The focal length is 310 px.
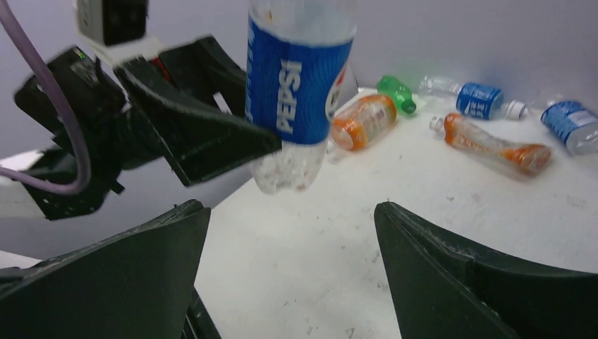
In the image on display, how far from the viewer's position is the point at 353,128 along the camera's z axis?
67.8cm

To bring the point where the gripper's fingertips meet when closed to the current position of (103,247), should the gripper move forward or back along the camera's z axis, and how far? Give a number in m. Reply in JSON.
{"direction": "back", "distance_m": 0.064}

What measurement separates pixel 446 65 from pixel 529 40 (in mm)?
168

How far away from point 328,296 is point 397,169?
0.951 ft

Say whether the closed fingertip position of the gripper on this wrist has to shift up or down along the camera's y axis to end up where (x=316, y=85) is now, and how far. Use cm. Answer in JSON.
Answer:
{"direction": "up", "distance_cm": 6.5}

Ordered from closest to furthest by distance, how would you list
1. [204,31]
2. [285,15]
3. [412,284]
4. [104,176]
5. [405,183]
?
[412,284] → [285,15] → [104,176] → [405,183] → [204,31]

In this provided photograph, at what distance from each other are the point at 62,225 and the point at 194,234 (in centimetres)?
67.0

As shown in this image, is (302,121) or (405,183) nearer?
(302,121)

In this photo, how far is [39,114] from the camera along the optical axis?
0.266 m

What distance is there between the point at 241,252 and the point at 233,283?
0.225 ft

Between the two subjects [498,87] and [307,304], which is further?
[498,87]

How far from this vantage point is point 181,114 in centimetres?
21.6

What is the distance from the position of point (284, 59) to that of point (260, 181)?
0.111m

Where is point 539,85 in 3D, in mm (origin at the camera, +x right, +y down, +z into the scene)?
(445, -153, 555)

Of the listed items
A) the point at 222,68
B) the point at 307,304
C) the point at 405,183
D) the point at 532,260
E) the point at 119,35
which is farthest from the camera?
the point at 405,183

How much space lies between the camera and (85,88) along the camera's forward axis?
259 millimetres

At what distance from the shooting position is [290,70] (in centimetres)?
16.7

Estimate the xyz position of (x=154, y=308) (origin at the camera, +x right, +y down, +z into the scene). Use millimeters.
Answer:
(-44, 44, 95)

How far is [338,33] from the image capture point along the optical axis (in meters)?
0.156

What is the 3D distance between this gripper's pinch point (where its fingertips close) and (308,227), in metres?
0.453

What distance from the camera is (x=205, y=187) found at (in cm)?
78.5

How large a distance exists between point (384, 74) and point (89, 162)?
753mm

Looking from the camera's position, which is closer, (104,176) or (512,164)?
(104,176)

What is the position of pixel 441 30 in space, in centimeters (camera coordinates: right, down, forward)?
(30.4, -29.1, 63.8)

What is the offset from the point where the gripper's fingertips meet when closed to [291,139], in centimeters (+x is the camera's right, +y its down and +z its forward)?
(0.0, -3.8, 5.5)

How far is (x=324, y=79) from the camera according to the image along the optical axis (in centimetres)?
17.2

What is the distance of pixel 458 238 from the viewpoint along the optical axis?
95 mm
